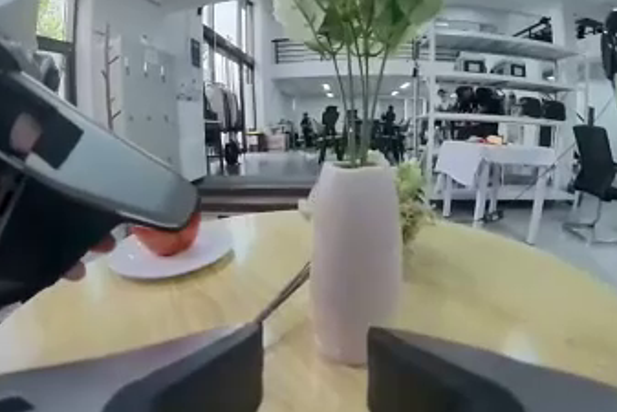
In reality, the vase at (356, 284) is 2.0 in wide.
